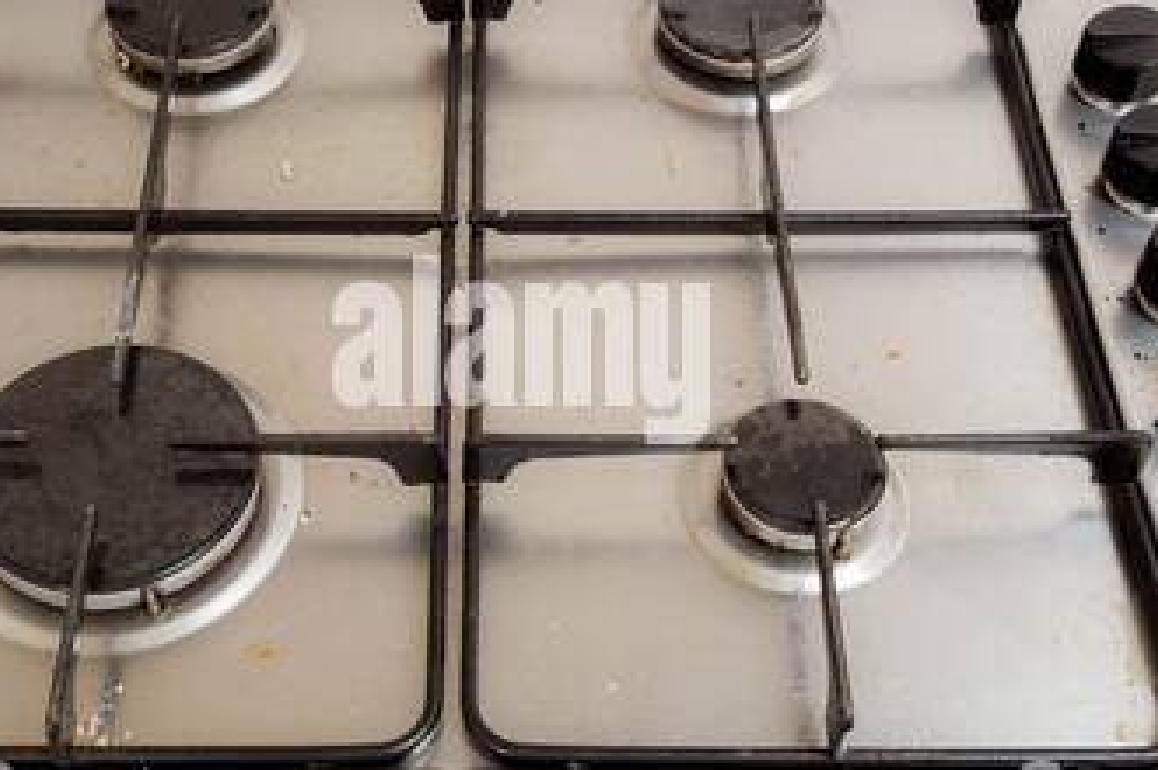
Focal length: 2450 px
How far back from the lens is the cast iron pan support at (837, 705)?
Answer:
750mm
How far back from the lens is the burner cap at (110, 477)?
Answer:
800mm
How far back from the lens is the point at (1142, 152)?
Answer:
864mm
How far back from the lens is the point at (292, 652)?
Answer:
793mm
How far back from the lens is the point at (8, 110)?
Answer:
929mm
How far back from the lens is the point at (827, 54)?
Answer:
945mm
